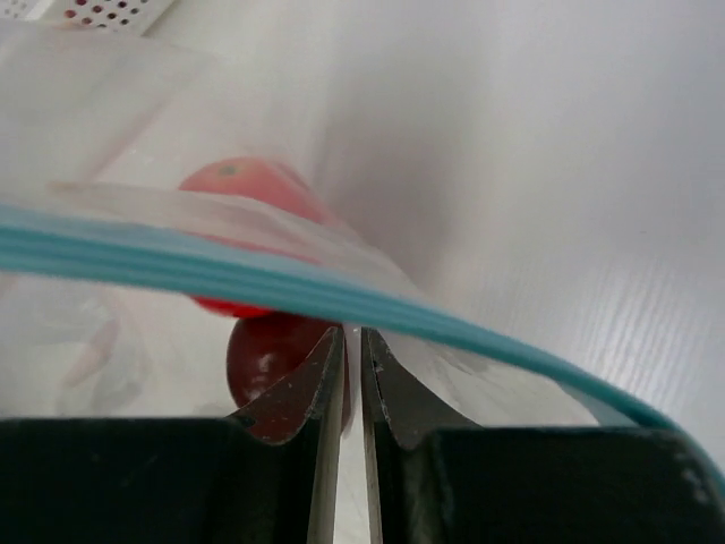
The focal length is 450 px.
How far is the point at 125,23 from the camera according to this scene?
32.0 cm

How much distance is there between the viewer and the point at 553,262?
0.842 feet

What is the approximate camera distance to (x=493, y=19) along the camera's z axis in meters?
0.264

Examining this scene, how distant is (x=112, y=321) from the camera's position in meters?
0.340

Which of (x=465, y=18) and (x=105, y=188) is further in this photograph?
(x=105, y=188)

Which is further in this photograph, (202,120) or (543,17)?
(202,120)

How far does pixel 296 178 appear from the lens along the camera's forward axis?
0.304 metres

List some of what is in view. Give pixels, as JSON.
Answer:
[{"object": "zip strip", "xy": [340, 297]}]

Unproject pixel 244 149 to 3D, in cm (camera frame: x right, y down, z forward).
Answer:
(-8.5, -9.2, 32.0)

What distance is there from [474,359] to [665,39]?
0.216 m

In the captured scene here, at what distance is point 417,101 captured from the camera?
0.281 m

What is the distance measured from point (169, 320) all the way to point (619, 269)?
0.310m

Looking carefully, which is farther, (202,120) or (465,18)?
(202,120)

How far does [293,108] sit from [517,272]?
18.8cm

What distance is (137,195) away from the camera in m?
0.323

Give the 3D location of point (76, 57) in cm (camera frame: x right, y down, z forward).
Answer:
(-21.4, -16.4, 32.8)

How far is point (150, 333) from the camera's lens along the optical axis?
0.341m

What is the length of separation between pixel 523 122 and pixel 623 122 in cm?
5.2
